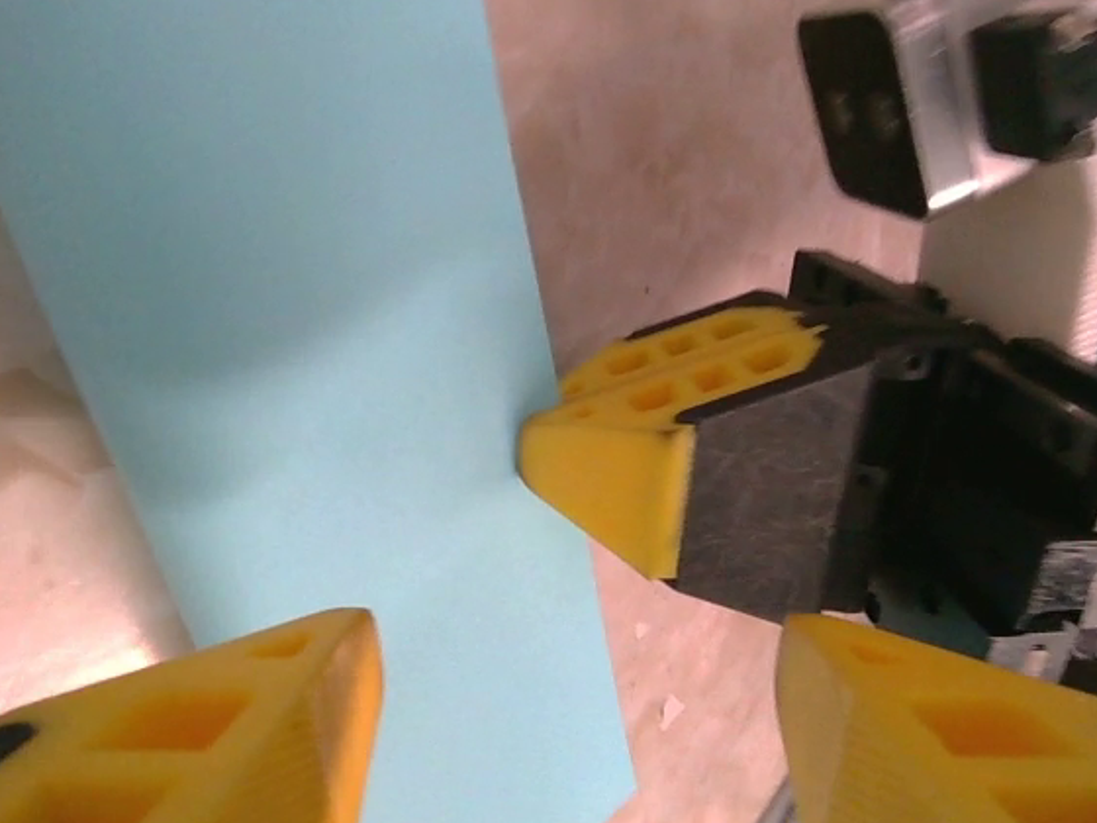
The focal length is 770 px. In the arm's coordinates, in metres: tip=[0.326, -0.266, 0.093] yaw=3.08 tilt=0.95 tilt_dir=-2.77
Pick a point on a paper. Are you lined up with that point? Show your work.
Paper: at (253, 181)
Spot straight below the gripper: (302, 546)
Error right in the image ~ -0.009 m
Error up in the image ~ 0.060 m
Image right, in the arm's axes = (cos(yaw), sin(yaw)) = (cos(3.08), sin(3.08)) = (-0.998, 0.062)
Image up, in the arm's axes = (-sin(yaw), cos(yaw)) = (-0.062, -0.998)
Move = error right * image right + error up * image up = -0.009 * (-0.998, 0.062) + 0.060 * (-0.062, -0.998) = (0.005, -0.060) m
Goal = tip + move = (0.326, -0.266) + (0.005, -0.060) = (0.331, -0.326) m
Distance to move = sqrt(0.005**2 + (-0.060)**2) = 0.060 m
Lined up (within 0.02 m)? 0.060 >= 0.02, so no
